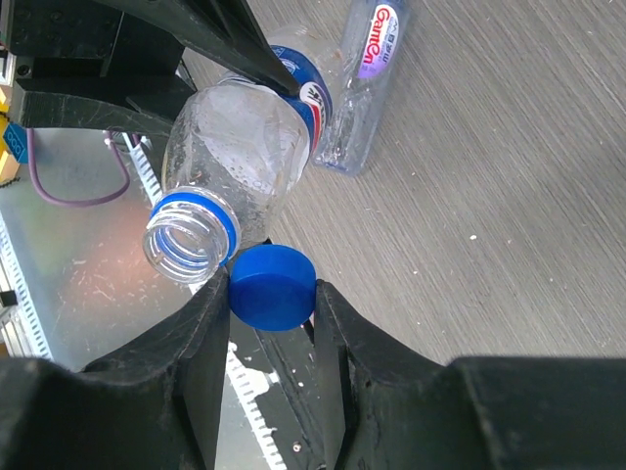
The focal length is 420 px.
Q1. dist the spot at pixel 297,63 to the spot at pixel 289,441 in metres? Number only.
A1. 0.419

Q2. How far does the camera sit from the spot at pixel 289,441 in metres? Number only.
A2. 0.487

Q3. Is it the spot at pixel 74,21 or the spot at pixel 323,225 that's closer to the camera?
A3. spot at pixel 74,21

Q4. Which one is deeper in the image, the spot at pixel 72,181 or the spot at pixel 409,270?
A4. spot at pixel 72,181

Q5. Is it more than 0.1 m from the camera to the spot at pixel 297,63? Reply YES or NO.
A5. YES.

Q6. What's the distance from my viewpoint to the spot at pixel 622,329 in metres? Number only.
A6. 0.354

